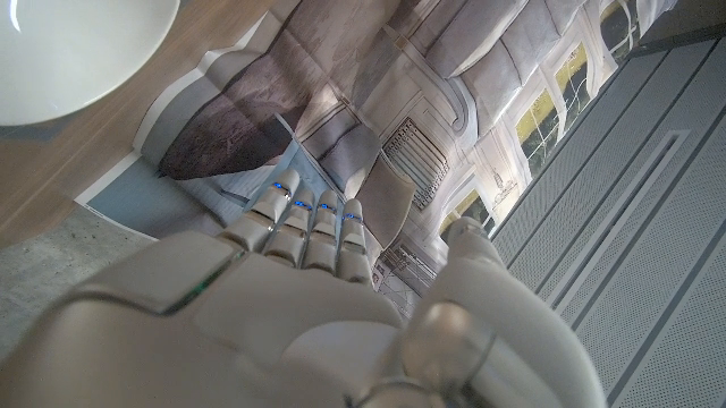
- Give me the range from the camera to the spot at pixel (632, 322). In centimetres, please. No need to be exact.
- The camera is 99 centimetres from the spot at pixel (632, 322).
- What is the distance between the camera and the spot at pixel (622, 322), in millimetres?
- I'd estimate 1006 millimetres.
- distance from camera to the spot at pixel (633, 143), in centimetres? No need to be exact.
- 138 centimetres or so.
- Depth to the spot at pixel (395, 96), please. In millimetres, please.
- It's roughly 629 millimetres from the lens.
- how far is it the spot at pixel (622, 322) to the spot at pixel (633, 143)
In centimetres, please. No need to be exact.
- The distance is about 95 centimetres.
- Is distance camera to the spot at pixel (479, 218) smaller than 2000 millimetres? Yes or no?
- Yes.
